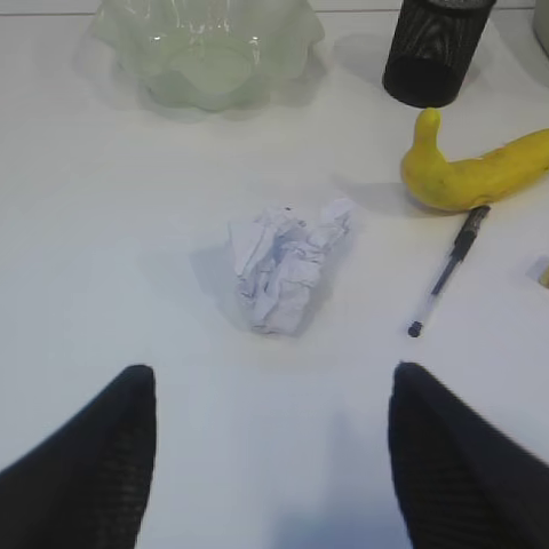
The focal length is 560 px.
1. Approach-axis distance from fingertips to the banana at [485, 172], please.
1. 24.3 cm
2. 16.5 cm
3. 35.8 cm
3.
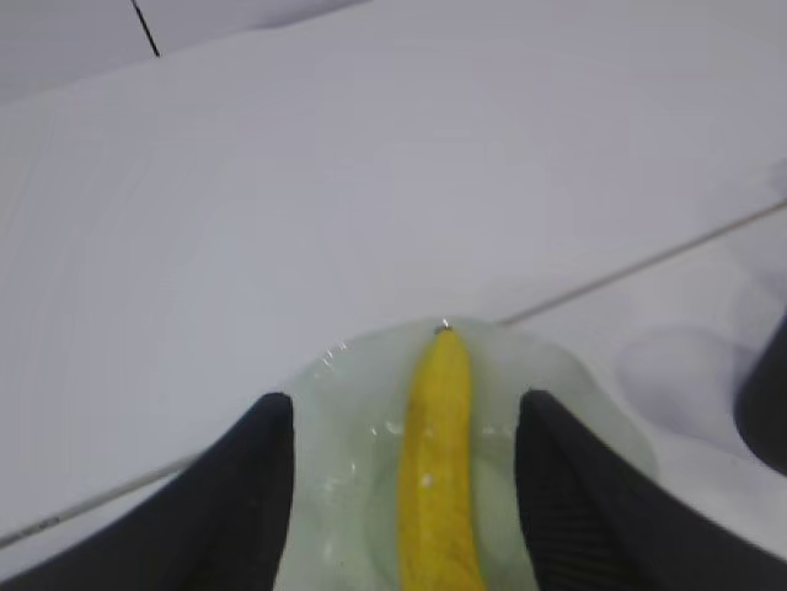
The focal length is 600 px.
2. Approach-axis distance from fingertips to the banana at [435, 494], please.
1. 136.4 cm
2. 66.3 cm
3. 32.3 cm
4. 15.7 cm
4.
